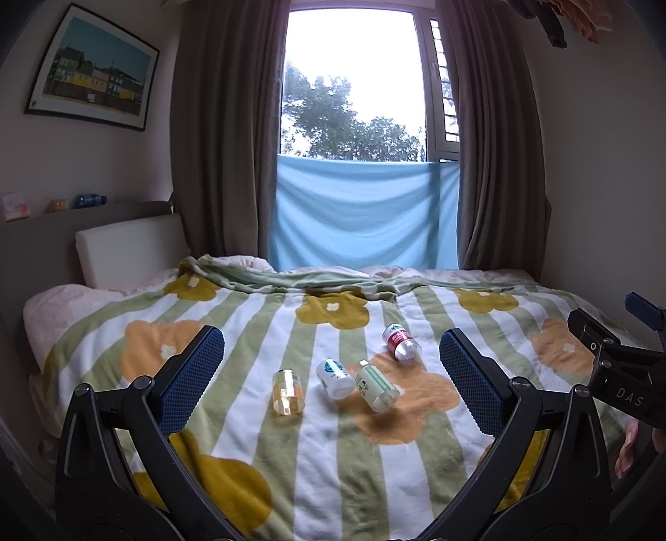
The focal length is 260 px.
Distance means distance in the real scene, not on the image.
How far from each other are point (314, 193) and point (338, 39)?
3.346 ft

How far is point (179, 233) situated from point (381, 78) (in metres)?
1.428

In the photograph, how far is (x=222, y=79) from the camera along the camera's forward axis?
103.3cm

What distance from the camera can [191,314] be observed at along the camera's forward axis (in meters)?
0.674

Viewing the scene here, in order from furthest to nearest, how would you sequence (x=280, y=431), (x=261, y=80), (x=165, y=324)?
(x=261, y=80) > (x=165, y=324) > (x=280, y=431)

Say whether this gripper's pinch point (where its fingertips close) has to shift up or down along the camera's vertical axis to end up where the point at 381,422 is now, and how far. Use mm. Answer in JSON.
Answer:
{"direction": "down", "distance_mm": 275}

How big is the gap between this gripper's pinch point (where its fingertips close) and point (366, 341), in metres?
0.589

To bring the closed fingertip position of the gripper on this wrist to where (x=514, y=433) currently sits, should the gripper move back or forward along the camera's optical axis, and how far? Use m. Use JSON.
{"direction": "back", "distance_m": 0.088}

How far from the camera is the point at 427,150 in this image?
1.309m

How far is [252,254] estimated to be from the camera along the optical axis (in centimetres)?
126.0

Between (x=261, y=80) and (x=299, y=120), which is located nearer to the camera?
(x=261, y=80)

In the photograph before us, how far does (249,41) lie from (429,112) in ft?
3.585

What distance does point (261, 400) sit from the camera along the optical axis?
44.2 cm

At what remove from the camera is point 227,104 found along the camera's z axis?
1.040 metres

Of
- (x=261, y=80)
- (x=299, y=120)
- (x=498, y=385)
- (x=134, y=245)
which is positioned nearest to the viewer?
(x=498, y=385)

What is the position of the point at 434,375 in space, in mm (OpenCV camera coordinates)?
(233, 278, 508)

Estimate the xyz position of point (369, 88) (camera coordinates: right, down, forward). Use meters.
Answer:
(0.210, -0.960, 1.249)

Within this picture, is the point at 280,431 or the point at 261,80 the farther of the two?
the point at 261,80

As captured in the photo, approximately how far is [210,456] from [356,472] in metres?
0.232

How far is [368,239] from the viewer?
141.1 centimetres

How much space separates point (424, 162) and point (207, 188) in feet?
3.966

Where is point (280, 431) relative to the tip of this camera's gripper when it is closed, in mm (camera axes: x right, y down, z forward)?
(-92, 276, 235)

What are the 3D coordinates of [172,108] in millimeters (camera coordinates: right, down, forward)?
(-886, -813, 1045)

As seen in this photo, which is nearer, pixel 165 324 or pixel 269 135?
pixel 165 324

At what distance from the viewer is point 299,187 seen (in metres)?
1.359

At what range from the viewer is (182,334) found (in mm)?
575

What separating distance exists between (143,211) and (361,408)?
3.873ft
